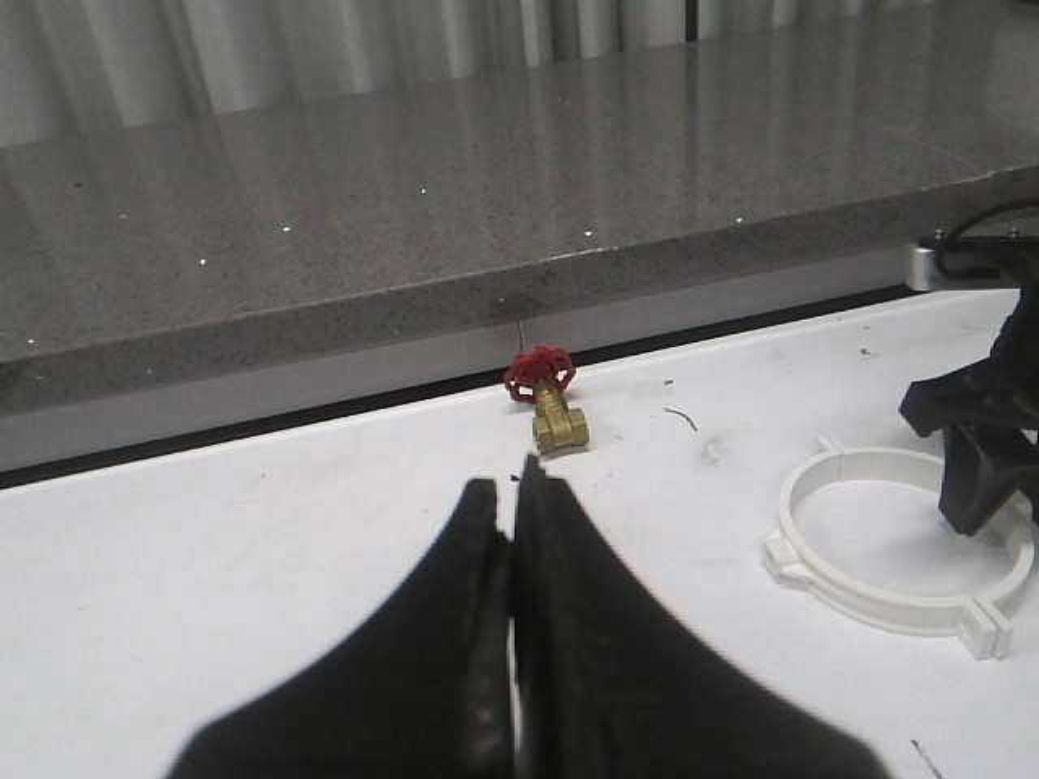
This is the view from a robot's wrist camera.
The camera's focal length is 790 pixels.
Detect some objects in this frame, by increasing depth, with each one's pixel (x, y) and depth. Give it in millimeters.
white plastic ring: [976, 619], 364 mm
brass valve: [539, 377], 558 mm

